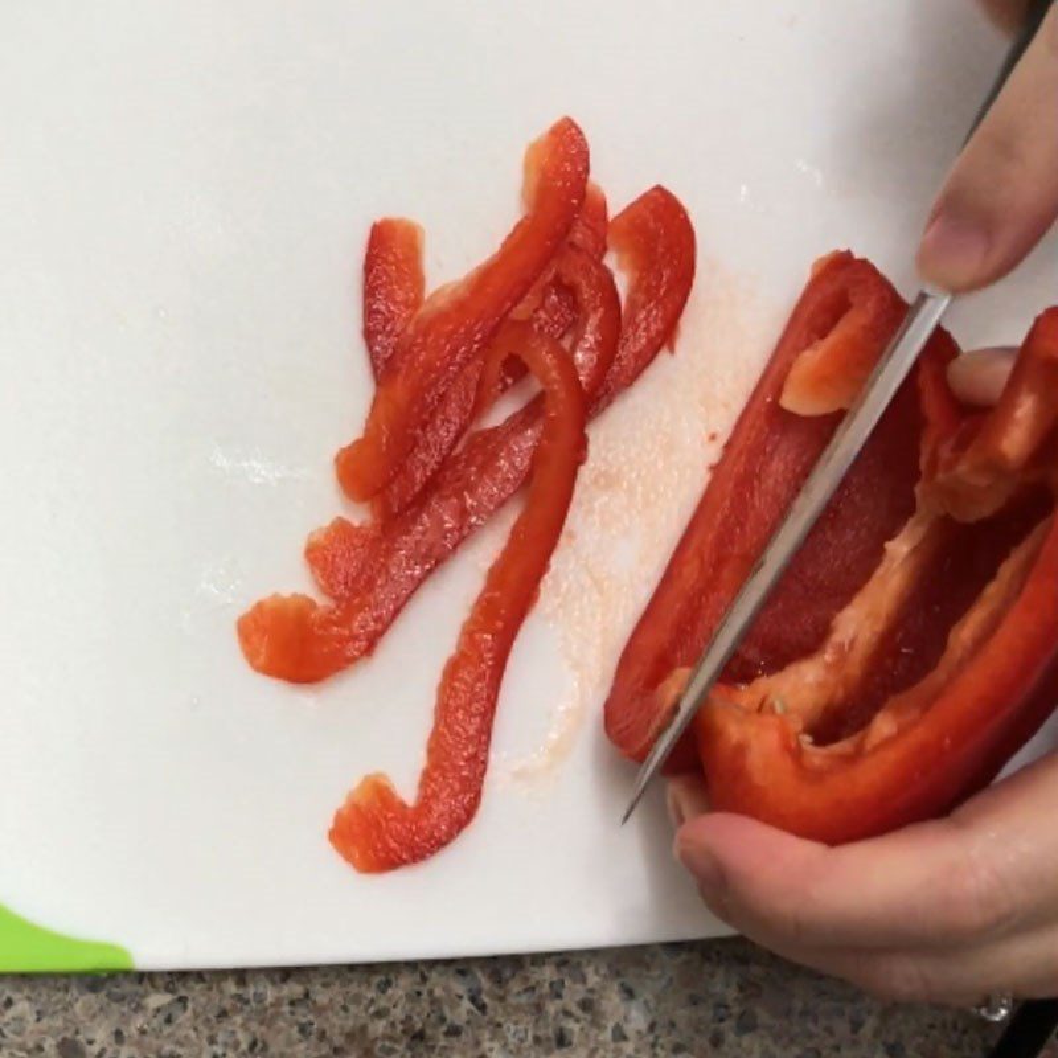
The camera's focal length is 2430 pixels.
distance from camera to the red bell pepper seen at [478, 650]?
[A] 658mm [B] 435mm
B
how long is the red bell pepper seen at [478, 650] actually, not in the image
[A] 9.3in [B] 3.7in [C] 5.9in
B
